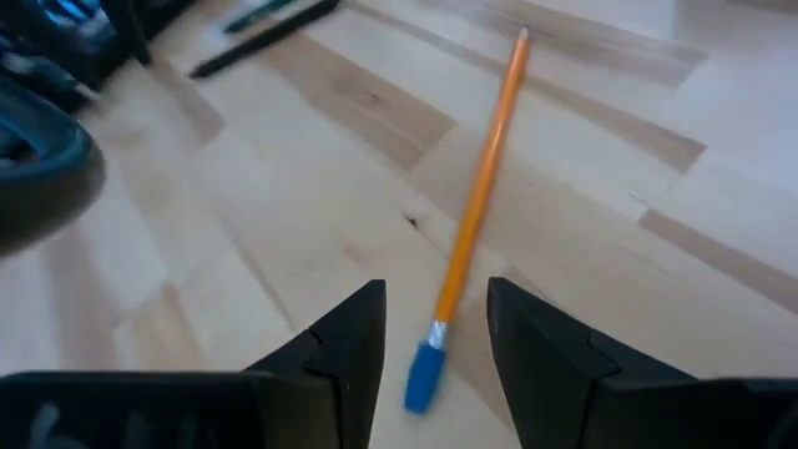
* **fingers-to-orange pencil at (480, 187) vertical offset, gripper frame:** 1 centimetre up
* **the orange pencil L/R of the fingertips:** right
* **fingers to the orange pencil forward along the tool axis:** 9 centimetres
